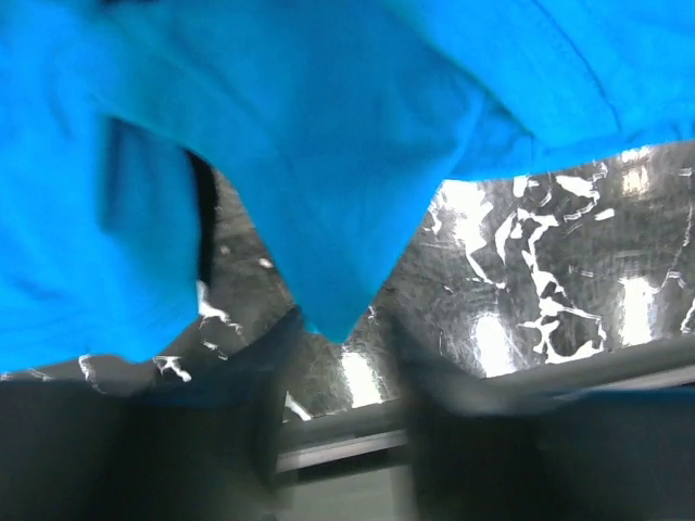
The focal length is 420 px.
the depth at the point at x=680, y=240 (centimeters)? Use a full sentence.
The distance between the lens and the point at x=680, y=240 is 15.2cm.
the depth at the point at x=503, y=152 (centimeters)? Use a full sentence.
The distance between the lens and the point at x=503, y=152 is 12.3cm.
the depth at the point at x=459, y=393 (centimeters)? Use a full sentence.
The distance between the lens and the point at x=459, y=393 is 7.7cm.
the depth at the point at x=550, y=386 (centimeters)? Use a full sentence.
The distance between the lens and the point at x=550, y=386 is 18.8cm.
